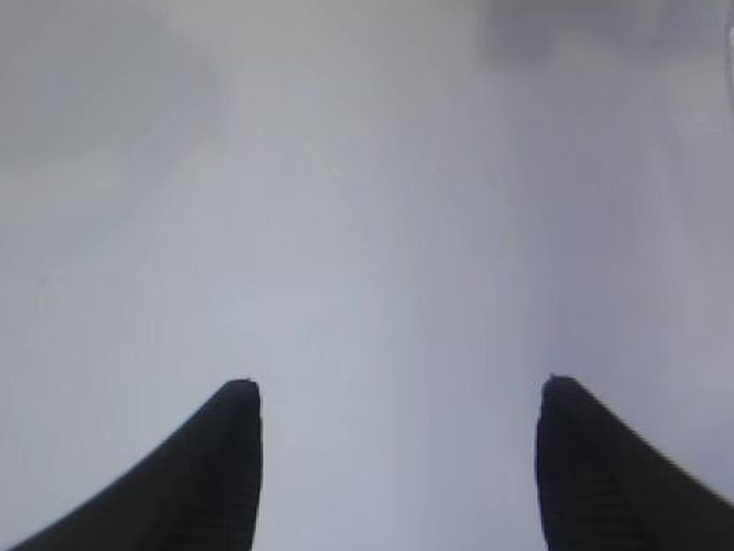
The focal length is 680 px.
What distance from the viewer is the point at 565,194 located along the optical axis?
287 millimetres

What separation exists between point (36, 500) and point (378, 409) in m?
0.158

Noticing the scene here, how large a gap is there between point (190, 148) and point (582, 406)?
223mm

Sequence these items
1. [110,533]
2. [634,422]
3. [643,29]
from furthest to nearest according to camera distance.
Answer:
1. [634,422]
2. [643,29]
3. [110,533]

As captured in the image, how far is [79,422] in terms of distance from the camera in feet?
1.010

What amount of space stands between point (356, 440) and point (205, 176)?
0.133 metres

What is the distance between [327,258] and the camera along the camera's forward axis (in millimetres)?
293

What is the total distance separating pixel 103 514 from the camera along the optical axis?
0.261 feet

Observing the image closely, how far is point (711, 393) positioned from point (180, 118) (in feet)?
0.848

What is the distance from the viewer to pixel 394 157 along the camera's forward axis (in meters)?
0.286

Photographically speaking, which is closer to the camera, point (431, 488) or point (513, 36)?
point (513, 36)

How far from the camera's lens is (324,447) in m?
0.308

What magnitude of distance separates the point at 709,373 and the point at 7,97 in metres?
0.321

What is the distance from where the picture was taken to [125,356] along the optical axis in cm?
30.2

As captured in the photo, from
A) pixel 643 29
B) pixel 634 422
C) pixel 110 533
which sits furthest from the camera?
pixel 634 422

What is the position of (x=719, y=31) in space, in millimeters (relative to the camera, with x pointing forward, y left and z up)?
(276, -145, 101)

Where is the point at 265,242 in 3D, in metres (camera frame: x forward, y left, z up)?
(0.293, 0.044, 0.014)

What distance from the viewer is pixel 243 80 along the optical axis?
0.923ft

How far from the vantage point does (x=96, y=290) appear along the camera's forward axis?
0.297 m

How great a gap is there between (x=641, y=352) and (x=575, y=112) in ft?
0.356

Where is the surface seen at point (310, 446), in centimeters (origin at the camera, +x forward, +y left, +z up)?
(30.8, 2.5, -7.6)

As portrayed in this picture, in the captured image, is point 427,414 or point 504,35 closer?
point 504,35
